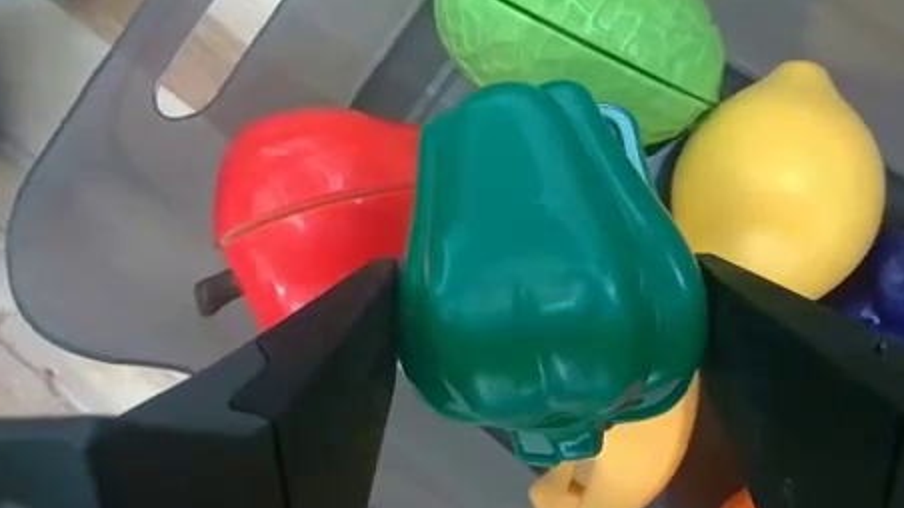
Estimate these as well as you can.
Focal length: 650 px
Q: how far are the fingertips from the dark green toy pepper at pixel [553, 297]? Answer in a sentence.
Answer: Measured at the fingertips, my distance to the dark green toy pepper at pixel [553, 297] is 0.027m.
